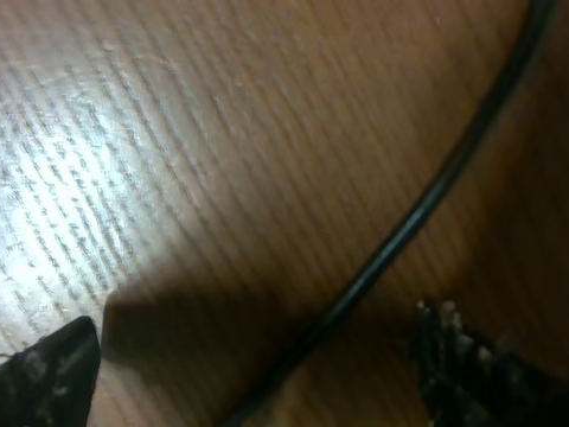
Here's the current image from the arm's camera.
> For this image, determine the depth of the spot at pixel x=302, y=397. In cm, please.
9.8 centimetres.
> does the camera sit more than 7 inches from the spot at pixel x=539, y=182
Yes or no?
No.
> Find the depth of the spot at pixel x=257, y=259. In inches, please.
3.6 inches.
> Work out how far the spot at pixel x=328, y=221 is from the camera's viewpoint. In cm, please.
8.9 centimetres.
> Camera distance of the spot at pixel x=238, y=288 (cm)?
9.2 centimetres.
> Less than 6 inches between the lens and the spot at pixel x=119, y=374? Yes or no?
Yes.
